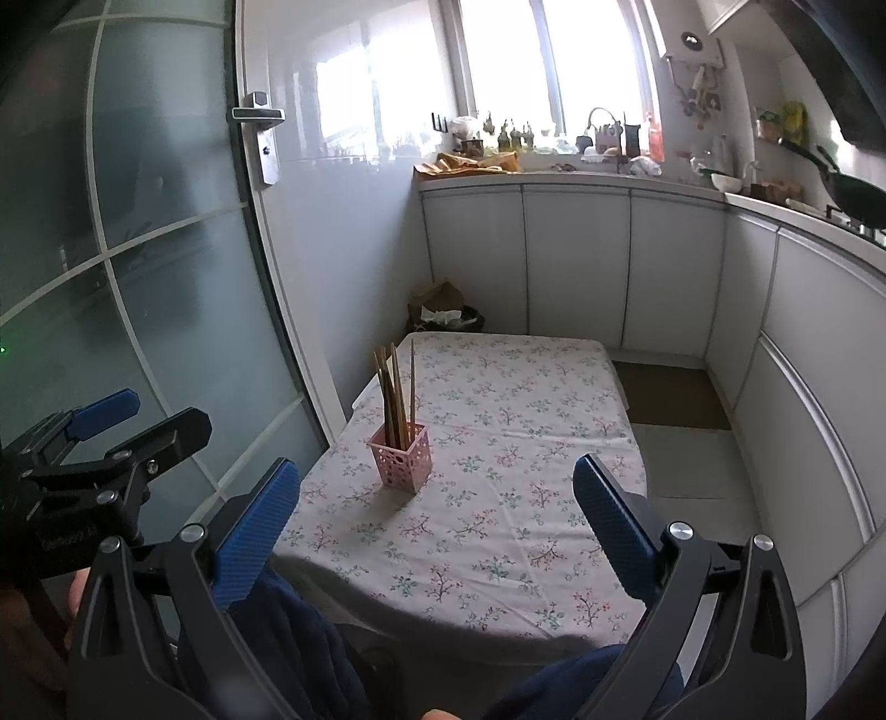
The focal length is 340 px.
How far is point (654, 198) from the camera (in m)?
0.92
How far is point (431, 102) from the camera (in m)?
1.23
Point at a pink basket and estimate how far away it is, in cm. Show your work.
Position in the image: (401, 468)
Opposite edges: (376, 462), (430, 455)
Apparent span = √((430 - 376)² + (462 - 455)²) = 54 px
Real span ≈ 9.1 cm
Depth = focal length × real span / apparent span = 340 × 9.1 / 54 = 57.3 cm
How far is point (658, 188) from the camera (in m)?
0.88
